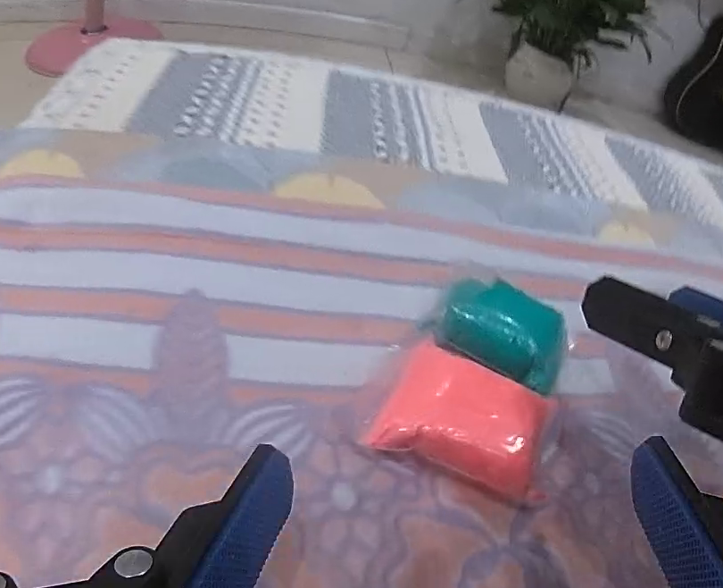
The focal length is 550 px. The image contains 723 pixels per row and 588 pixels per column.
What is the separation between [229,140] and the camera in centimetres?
30.5

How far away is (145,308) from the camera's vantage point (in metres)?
0.20

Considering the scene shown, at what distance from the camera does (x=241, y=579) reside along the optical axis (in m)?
0.09

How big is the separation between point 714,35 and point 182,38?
5.626ft

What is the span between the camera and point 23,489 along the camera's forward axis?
0.471ft

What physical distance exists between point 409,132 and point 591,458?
23.9cm

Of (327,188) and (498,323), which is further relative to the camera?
(327,188)

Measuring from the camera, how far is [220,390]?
186 mm

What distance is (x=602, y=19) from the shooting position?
3.846 ft

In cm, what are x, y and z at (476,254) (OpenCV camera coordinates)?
(5.7, -2.0, 27.2)

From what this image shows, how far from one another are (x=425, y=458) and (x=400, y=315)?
67 mm

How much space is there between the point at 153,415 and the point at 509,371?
0.434ft

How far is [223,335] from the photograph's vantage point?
20.3 cm

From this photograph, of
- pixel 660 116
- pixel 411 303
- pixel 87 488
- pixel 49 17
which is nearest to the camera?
pixel 87 488

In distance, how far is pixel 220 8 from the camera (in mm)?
1382

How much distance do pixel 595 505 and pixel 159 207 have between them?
22.6cm

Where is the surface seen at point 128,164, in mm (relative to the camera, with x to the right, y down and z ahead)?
(-122, -66, 262)

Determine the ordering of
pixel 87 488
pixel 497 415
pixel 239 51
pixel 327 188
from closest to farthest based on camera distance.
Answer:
pixel 87 488 < pixel 497 415 < pixel 327 188 < pixel 239 51

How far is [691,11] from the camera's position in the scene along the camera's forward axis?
1446 mm

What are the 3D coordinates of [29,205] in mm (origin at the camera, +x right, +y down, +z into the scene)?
(-160, -41, 226)

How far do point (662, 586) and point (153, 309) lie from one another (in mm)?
221

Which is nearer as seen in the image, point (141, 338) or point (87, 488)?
point (87, 488)

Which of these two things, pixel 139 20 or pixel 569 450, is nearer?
pixel 569 450
